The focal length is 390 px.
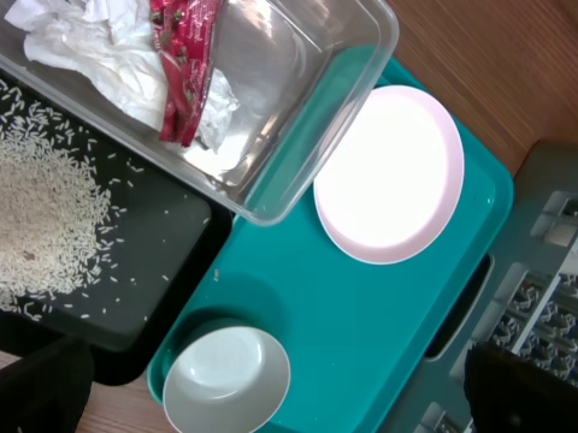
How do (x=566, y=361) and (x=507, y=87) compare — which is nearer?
(x=507, y=87)

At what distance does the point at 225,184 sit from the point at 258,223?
0.10m

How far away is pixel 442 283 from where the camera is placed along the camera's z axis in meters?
0.49

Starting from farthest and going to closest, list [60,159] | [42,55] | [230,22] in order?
[230,22] → [60,159] → [42,55]

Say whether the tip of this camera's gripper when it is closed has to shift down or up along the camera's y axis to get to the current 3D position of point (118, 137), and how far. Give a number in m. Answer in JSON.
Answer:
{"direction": "up", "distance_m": 0.090}

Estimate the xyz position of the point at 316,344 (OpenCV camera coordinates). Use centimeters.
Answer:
(3.0, 14.6, 44.4)

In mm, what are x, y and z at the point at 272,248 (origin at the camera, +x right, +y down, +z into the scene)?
(-17, 33, 399)

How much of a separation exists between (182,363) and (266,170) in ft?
0.68

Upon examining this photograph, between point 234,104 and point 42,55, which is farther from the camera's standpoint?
point 234,104

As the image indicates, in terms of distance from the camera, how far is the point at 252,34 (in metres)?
0.35

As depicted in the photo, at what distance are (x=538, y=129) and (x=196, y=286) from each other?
0.47 metres

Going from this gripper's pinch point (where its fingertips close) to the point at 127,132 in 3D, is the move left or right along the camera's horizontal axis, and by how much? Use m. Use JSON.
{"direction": "left", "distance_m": 0.123}

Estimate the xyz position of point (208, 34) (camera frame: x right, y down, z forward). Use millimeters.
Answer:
(-60, -136, 290)

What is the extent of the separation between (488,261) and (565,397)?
18.32 inches

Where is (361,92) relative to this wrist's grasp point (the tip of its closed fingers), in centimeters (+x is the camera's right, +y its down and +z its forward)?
(5.7, -12.6, 19.5)

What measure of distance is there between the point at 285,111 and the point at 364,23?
0.10 m

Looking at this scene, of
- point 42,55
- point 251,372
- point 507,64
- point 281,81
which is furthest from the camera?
point 507,64

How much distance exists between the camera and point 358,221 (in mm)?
424

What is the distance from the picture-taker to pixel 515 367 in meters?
0.08

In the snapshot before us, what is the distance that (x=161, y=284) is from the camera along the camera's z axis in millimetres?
366

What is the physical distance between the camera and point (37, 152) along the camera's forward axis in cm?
30.7

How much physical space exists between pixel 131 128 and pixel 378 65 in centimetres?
19.5

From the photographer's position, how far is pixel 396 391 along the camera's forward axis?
491 millimetres

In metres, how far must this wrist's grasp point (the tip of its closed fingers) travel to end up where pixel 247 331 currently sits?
0.32

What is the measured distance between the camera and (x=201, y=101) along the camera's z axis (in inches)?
11.47

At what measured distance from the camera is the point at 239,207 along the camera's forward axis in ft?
0.93

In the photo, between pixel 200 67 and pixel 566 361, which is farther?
pixel 566 361
